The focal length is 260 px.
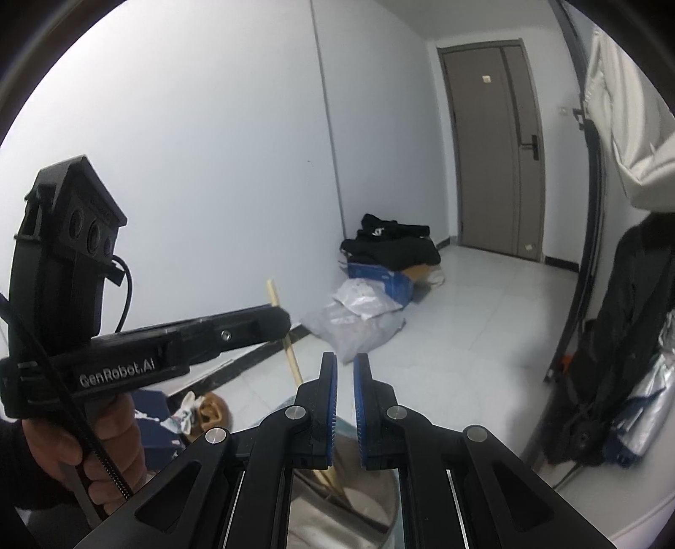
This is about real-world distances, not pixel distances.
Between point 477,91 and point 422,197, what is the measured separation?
119.2 cm

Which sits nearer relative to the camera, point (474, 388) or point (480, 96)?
point (474, 388)

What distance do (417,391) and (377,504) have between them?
848 mm

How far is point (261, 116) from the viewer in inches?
34.60

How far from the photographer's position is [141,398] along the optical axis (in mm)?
725

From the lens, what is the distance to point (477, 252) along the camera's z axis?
2.154m

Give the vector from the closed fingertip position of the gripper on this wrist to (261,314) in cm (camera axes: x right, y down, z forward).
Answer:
(-4.6, -2.5, 0.7)

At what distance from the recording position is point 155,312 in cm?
80.4

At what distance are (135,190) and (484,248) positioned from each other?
259.8 cm

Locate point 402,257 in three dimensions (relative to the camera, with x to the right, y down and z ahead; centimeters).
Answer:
(28.3, -17.3, 125.6)

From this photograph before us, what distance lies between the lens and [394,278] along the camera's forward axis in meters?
1.291

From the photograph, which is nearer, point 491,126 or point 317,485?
point 317,485

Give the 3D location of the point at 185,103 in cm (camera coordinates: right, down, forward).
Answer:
(-60.1, -71.5, 64.4)

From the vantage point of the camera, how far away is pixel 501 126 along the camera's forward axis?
60.98 inches

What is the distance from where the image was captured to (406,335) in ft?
4.055

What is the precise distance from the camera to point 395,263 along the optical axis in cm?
123.7

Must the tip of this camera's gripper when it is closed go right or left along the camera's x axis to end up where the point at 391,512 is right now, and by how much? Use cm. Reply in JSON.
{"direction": "right", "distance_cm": 2.8}

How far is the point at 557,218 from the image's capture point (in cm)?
154.0

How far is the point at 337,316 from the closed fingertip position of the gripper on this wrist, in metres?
1.120

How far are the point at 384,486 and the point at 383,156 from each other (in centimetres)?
167.6

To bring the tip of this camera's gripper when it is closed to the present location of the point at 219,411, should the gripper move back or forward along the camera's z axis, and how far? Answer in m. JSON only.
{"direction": "forward", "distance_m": 0.669}

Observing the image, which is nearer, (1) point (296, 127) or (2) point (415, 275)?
(1) point (296, 127)

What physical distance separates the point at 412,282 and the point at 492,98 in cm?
180.3

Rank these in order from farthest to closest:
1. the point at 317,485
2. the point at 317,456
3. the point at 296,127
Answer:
1. the point at 296,127
2. the point at 317,485
3. the point at 317,456

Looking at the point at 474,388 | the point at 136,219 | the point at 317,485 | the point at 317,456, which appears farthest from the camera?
the point at 474,388

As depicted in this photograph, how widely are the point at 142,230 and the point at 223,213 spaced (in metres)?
0.337

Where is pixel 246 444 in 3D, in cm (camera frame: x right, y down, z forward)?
(-2.9, 4.5, 6.4)
